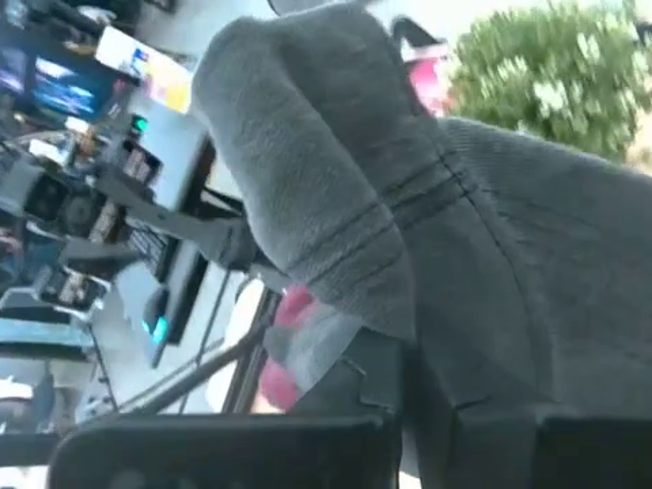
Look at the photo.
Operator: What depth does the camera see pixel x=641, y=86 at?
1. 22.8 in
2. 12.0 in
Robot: 2
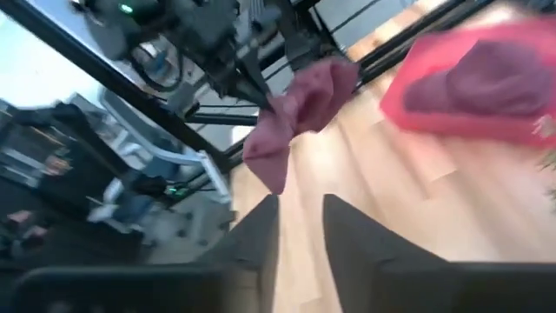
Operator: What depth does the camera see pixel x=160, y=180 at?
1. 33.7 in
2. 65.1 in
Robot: 1
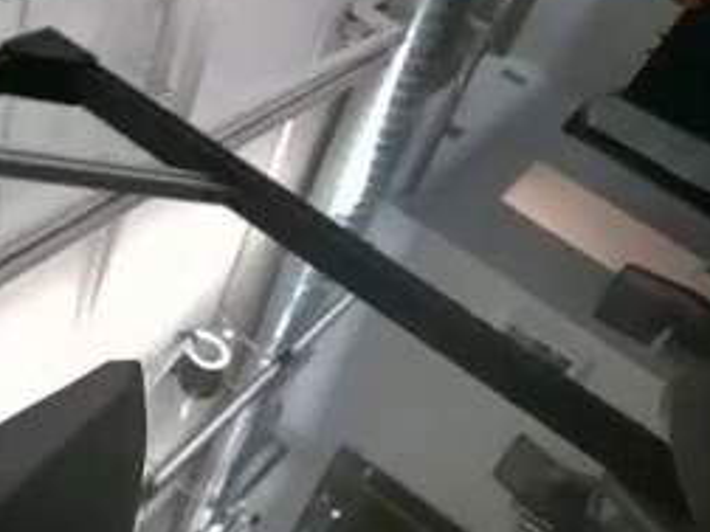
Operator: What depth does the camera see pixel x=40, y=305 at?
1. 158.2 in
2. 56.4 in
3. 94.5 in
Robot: 1
